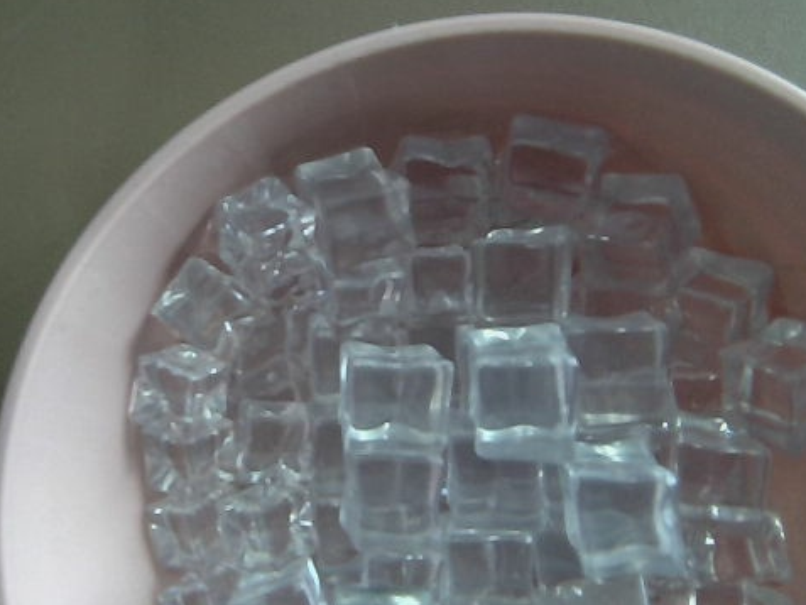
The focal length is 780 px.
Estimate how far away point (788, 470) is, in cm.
18.9
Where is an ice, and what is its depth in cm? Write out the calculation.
Location: (519, 264)
Edges: (475, 278), (569, 272)
Apparent span = √((569 − 475)² + (278 − 272)²) = 94 px
True span ≈ 2.3 cm
Depth = focal length × true span / apparent span = 780 × 2.3 / 94 = 19.1 cm
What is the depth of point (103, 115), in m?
0.246
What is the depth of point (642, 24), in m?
0.238
